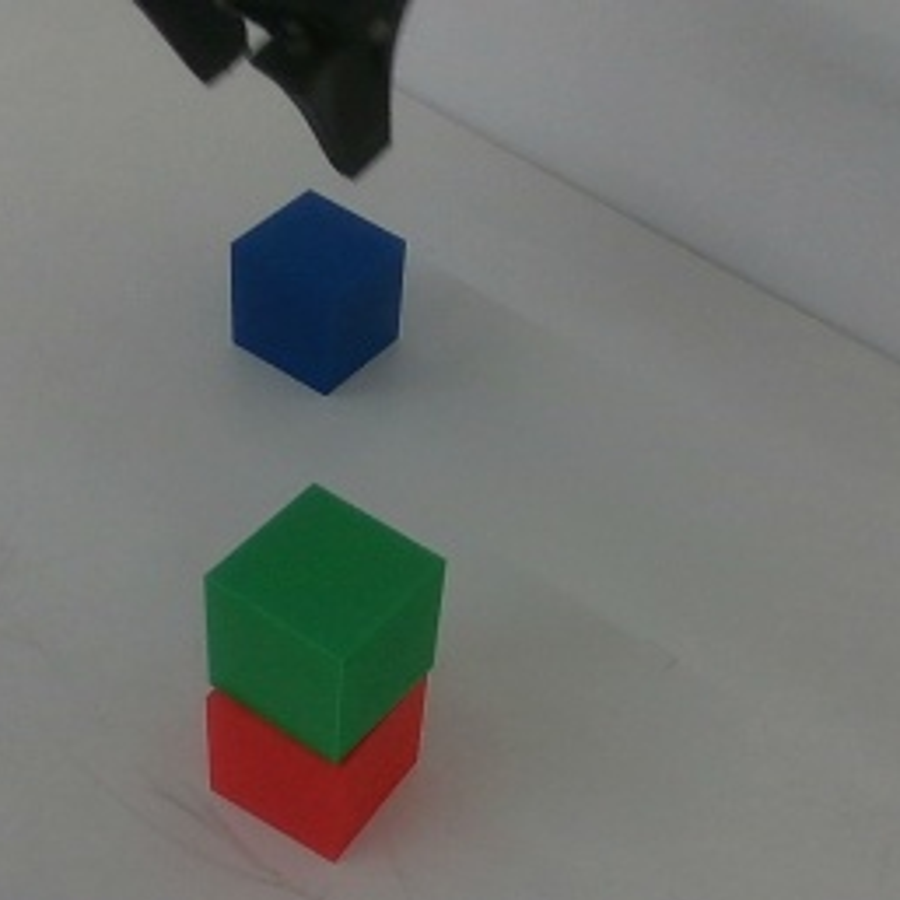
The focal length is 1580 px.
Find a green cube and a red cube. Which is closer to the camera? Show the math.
Green cube: pixel (327, 593), depth ≈ 44.6 cm
Red cube: pixel (309, 793), depth ≈ 49.8 cm
Compare the depths: 44.6 < 49.8
Closer: green cube
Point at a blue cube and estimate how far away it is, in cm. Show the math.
Location: (316, 264)
Edge pixels: (237, 244), (395, 336)
Apparent span = sqrt((395 - 237)^2 + (336 - 244)^2) = 183 px
Actual span ≈ 7.8 cm
Depth = focal length * actual span / apparent span = 1580 * 7.8 / 183 = 67.3 cm
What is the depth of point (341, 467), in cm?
63.9
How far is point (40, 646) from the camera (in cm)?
57.0
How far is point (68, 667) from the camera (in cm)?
56.4
